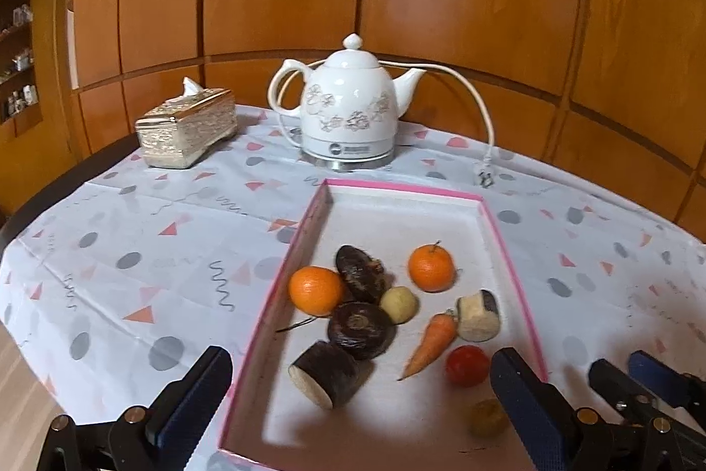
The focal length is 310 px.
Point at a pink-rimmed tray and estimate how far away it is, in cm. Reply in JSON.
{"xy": [403, 434], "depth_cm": 16.5}
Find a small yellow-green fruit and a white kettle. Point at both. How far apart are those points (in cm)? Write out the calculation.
Small yellow-green fruit: pixel (397, 302), depth ≈ 22.2 cm
White kettle: pixel (353, 104), depth ≈ 38.1 cm
Gap across the image ≈ 24.0 cm
Depth gap = 38.1 − 22.2 = 15.9 cm
Distance = √(gap across the image² + depth gap²) = √(24.0² + 15.9²) = 28.8 cm
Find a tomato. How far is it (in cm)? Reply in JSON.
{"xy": [467, 363], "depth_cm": 18.1}
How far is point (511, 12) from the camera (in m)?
0.348
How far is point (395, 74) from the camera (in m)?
0.484
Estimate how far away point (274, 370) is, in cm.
19.3
